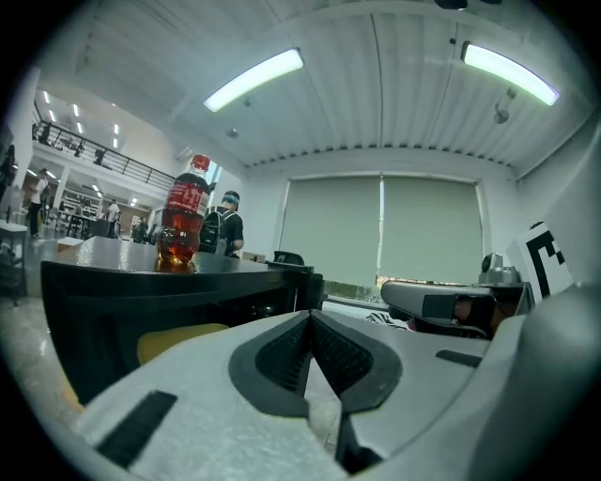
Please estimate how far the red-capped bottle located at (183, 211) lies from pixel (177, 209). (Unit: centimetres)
0.9
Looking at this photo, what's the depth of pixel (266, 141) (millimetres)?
2098
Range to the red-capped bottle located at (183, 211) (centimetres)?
14.7
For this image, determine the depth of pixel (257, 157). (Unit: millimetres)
2565
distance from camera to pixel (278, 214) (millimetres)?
2507
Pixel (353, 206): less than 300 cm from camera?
yes
